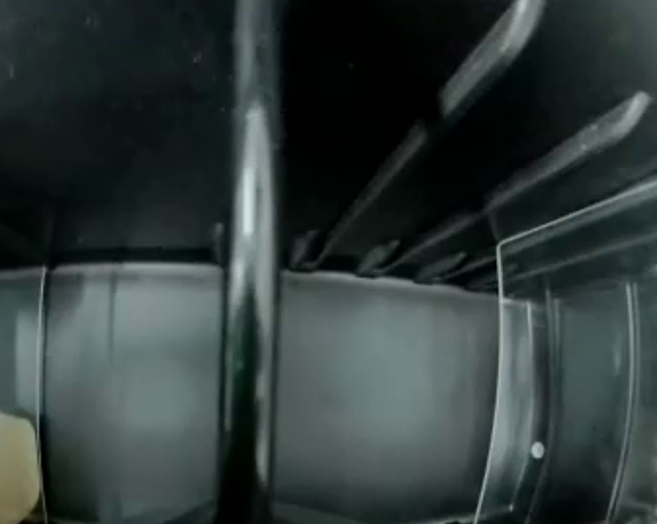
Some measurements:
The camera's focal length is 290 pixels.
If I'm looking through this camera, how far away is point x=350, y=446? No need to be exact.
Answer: Depth: 29 cm.
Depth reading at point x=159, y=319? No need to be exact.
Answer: It's 26 cm away.
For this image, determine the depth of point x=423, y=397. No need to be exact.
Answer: The depth is 34 cm.
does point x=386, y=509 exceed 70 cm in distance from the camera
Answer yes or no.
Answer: No
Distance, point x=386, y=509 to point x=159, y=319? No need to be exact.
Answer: approx 35 cm
